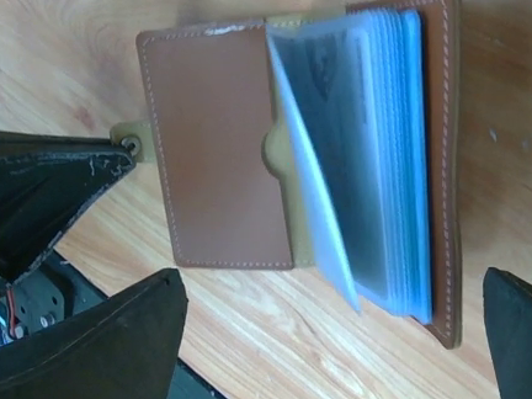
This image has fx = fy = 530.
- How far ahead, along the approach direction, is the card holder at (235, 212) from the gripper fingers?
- 0.066m.
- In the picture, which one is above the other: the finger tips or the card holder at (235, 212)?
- The card holder at (235, 212).
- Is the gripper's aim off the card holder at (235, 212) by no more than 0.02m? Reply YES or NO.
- NO.
